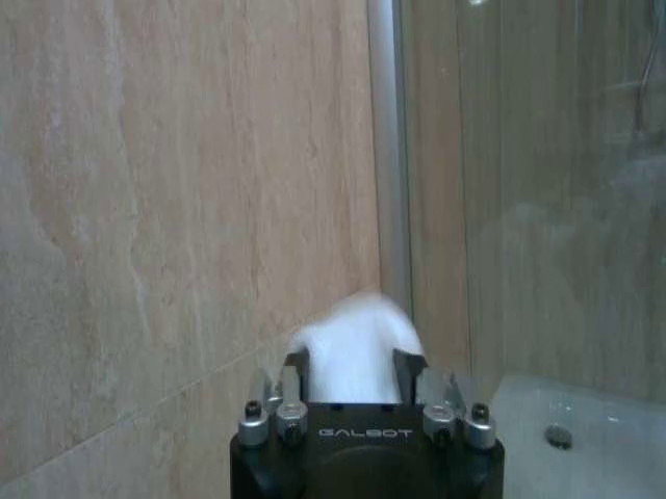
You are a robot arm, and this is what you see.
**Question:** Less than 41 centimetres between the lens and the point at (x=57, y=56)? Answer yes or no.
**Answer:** yes

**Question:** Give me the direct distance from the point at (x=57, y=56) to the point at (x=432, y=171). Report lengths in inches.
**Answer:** 17.4 inches

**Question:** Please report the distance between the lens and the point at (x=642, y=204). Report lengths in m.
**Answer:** 0.381 metres

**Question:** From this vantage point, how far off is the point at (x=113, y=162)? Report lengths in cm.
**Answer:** 25.3 centimetres

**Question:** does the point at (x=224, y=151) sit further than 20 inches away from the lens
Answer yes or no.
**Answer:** no

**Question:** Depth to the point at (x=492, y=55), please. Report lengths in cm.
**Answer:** 46.0 centimetres

